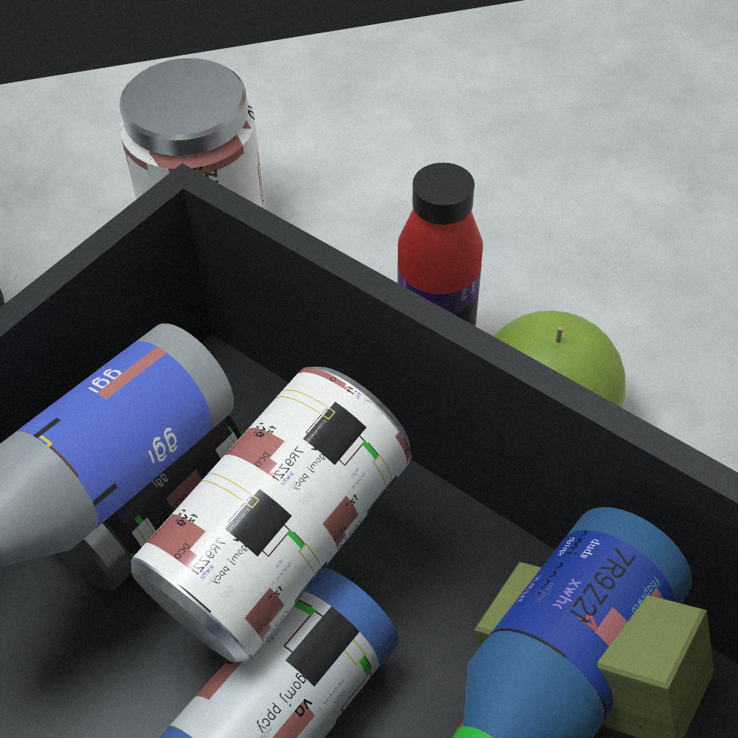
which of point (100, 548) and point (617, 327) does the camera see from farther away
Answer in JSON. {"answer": "point (617, 327)"}
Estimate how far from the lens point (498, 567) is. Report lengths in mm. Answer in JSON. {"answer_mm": 570}
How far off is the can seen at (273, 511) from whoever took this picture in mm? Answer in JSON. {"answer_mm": 467}
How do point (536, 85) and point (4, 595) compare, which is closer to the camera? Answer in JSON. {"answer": "point (4, 595)"}
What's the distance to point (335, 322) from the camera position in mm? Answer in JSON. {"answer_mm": 565}
